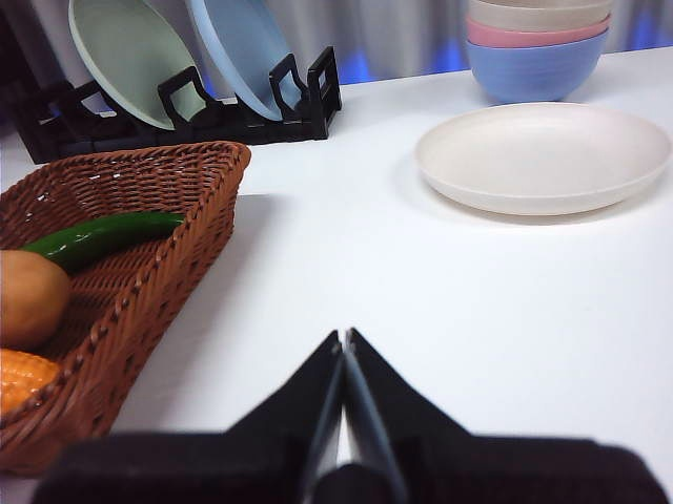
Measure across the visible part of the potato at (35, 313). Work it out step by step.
Actual span ≈ 5.6 cm
Edge pixels: (35, 253), (35, 347)
Apparent span = 347 - 253 = 94 px
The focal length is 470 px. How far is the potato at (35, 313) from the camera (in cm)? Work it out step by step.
Depth = focal length · actual span / apparent span = 470 · 5.6 / 94 = 28.0 cm
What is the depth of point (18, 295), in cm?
26.4
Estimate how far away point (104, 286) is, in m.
0.35
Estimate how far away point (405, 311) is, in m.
0.30
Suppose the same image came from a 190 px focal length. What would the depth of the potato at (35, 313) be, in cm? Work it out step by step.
Depth = focal length · actual span / apparent span = 190 · 5.6 / 94 = 11.3 cm
